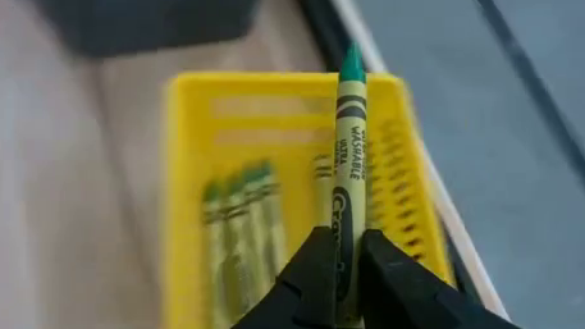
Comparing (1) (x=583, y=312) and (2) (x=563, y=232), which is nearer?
(1) (x=583, y=312)

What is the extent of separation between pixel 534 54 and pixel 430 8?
0.42 metres

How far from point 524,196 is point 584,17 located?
0.94 meters

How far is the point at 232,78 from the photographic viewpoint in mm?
196

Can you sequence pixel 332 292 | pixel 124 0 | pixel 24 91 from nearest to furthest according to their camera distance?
pixel 332 292
pixel 124 0
pixel 24 91

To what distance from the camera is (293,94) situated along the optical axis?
0.21 metres

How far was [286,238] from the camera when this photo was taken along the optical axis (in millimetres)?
219

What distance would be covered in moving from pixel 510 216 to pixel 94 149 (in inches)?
48.77

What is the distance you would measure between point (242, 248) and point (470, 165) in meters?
1.19

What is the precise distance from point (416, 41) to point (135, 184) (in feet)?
4.54

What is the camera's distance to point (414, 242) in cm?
19.2

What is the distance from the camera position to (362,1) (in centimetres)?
148.0

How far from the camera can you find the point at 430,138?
1271 mm

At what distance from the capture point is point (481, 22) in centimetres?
152.9

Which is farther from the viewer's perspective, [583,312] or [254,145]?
[583,312]

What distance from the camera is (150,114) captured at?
24.8 centimetres

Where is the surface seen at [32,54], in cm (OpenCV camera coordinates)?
(-15.1, -6.4, 25.4)

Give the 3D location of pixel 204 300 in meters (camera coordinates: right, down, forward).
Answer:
(-0.041, 0.064, 0.196)

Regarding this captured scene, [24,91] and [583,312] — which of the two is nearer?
[24,91]

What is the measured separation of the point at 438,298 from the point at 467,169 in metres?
1.28

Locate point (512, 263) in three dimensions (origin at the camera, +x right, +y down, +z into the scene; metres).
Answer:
(0.628, 0.280, 1.136)

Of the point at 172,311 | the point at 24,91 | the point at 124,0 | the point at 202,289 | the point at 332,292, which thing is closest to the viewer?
the point at 332,292

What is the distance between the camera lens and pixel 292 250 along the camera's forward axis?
0.713ft
